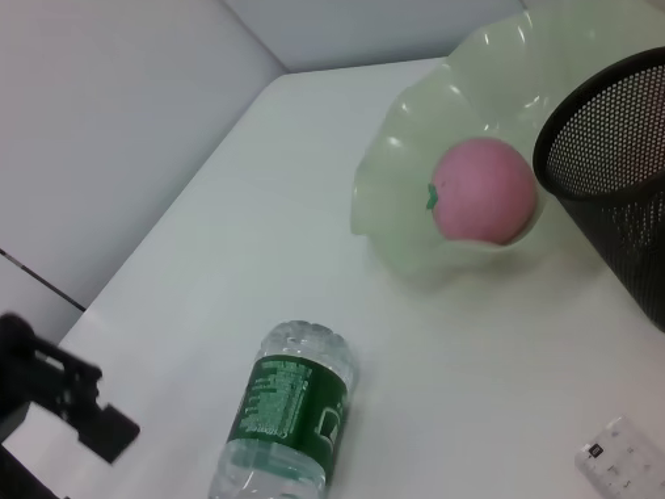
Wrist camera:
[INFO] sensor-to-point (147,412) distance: 64.2 cm
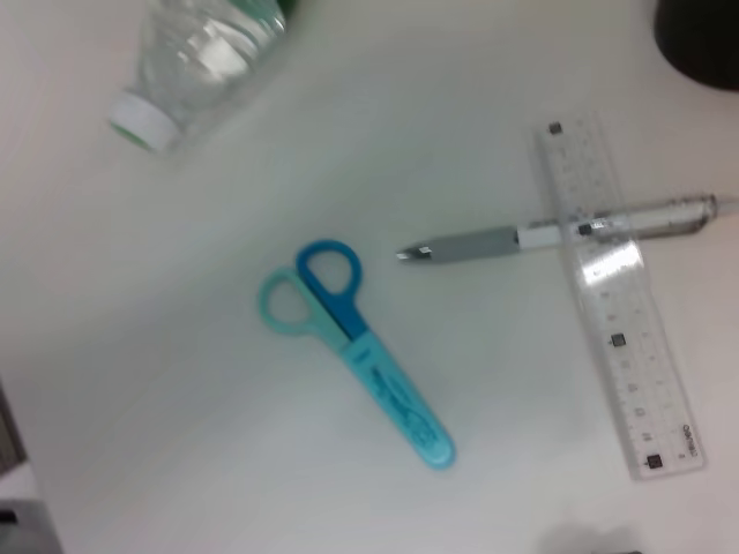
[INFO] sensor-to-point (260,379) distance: 32.4 cm
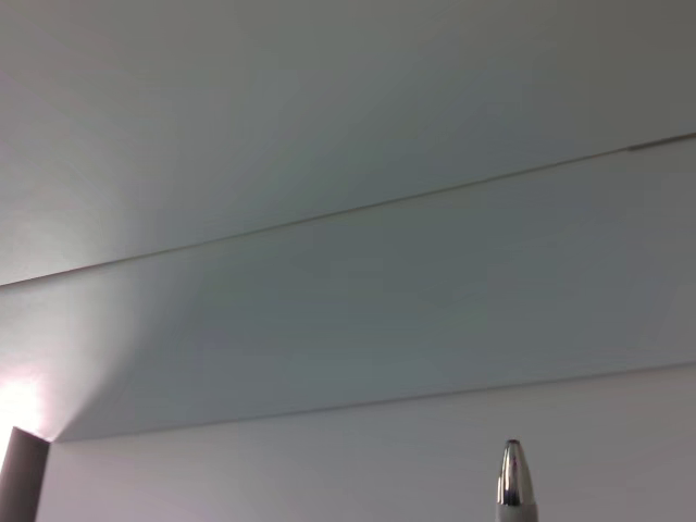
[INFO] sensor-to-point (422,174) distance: 48.6 cm
